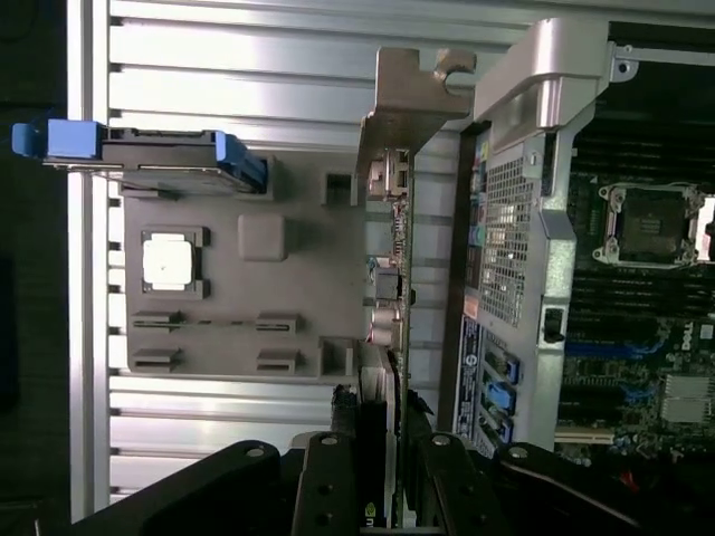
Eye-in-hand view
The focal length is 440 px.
Give a pixel on an open computer case, and its distance along the optical axis in centimetres. It may not be in the frame, in which case answer 'N/A'.
(520, 235), 28 cm

Let me know the depth of the gpu at (397, 280). I need it in centimetres. No need to be exact. It may not be in the frame, in which case answer 'N/A'.
14

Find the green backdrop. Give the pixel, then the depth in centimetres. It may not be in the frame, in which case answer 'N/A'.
N/A

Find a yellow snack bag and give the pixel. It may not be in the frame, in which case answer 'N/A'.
N/A

